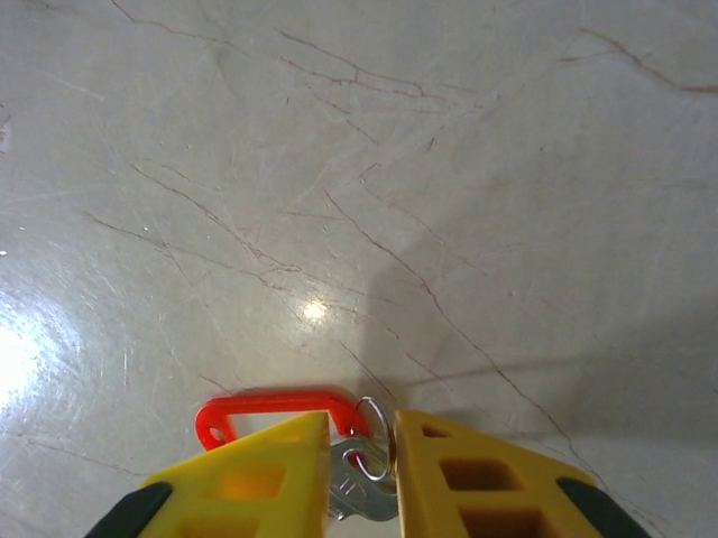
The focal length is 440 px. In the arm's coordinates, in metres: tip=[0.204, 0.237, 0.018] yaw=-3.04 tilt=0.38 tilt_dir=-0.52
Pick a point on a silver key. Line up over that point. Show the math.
Silver key: at (365, 498)
Spot straight below the gripper: (372, 414)
Offset right in the picture ≈ -0.001 m
Offset up in the picture ≈ -0.022 m
Picture right, in the arm's axes = (cos(yaw), sin(yaw)) = (cos(-3.04), sin(-3.04)) = (-0.995, -0.101)
Picture up, in the arm's axes = (-sin(yaw), cos(yaw)) = (0.101, -0.995)
Move = offset right · picture right + offset up · picture up = -0.001 · (-0.995, -0.101) + (-0.022) · (0.101, -0.995) = (-0.001, 0.022) m
New position = tip + move = (0.204, 0.237) + (-0.001, 0.022) = (0.203, 0.259) m
Length of the move = √((-0.001)² + 0.022²) = 0.022 m
Already lined up (within 0.02 m)? 0.022 ≥ 0.02, so no
